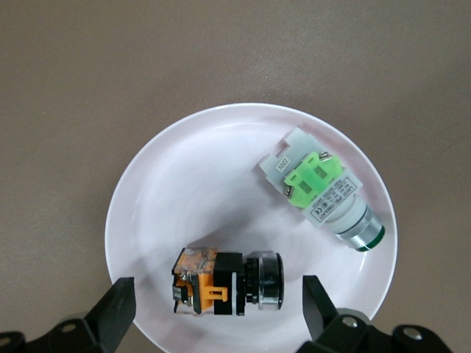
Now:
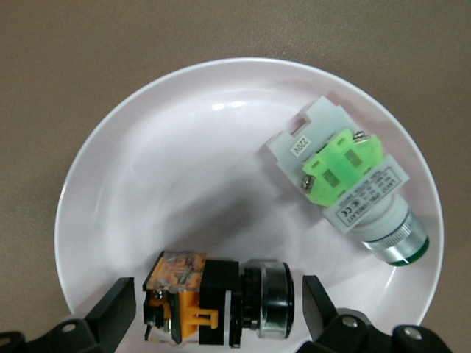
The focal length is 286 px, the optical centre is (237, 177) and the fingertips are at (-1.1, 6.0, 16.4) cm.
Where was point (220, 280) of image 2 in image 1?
[228, 266]
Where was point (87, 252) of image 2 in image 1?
[128, 250]
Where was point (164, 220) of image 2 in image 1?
[184, 223]
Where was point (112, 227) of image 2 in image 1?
[145, 230]
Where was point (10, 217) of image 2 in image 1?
[68, 225]
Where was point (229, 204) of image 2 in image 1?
[233, 209]
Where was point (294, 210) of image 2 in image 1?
[283, 212]
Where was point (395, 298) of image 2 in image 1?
[367, 278]
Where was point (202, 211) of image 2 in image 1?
[213, 215]
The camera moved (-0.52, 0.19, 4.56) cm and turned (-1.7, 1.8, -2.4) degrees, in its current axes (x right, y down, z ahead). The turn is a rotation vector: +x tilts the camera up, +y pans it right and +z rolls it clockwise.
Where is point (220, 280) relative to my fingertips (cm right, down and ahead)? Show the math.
Same point in image 1: (228, 266)
Lens distortion: small
With the camera's turn undone = (228, 266) rotated by (1.7, -1.8, 2.4) degrees = (216, 256)
Parallax in y = 256 − 280 = -24 px
Pixels from centre = 256 − 177 = 79 px
Depth = (focal length × move down − pixels from centre × move ahead) / parallax = (286 × 0.19 − 79 × 4.56) / (-24) = (54.34 − 360.24) / (-24) = -305.9 / (-24) = 12.7 cm
Right of the camera = (x − centre x) × depth / focal length = (220 − 237) × 12.7 / 286 = -0.8 cm
Down from the camera = (y − centre y) × depth / focal length = (280 − 177) × 12.7 / 286 = 4.6 cm
From the fingertips = (right, down, depth) − fingertips = (-0.8, 4.6, 12.7) − (-1.1, 6.0, 16.4) = (0.3, -1.4, -3.7) cm
Is that point where the fingertips would close? maybe
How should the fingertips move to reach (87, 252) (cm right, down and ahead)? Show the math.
Same point in image 1: (128, 250)
Lens distortion: small
With the camera's turn undone = (128, 250) rotated by (1.7, -1.8, 2.4) degrees = (116, 237)
Parallax in x = 116 − 87 = 29 px
Pixels from centre = 116 − 237 = -121 px
Depth = (focal length × move right − pixels from centre × move ahead) / parallax = (286 × (-0.52) − (-121) × 4.56) / 29 = (-148.72 − (-551.76)) / 29 = 403.04 / 29 = 13.9 cm
Right of the camera = (x − centre x) × depth / focal length = (87 − 237) × 13.9 / 286 = -7.3 cm
Down from the camera = (y − centre y) × depth / focal length = (252 − 177) × 13.9 / 286 = 3.6 cm
From the fingertips = (right, down, depth) − fingertips = (-7.3, 3.6, 13.9) − (-1.1, 6.0, 16.4) = (-6.2, -2.4, -2.5) cm
Is that point where the fingertips would close? no
